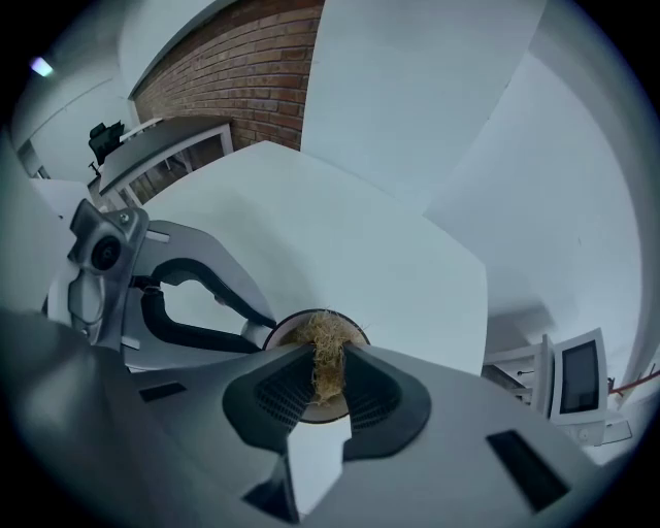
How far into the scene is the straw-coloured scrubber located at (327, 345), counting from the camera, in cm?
It's about 9.7 cm away.
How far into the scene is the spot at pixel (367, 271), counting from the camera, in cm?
It's about 24.2 cm away.
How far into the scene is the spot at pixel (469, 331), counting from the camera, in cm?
It's about 22.0 cm away.
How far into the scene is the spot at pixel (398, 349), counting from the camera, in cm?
It's about 19.0 cm away.
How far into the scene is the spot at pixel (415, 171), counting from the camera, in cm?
It's about 30.2 cm away.
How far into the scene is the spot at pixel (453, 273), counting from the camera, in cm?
It's about 27.8 cm away.
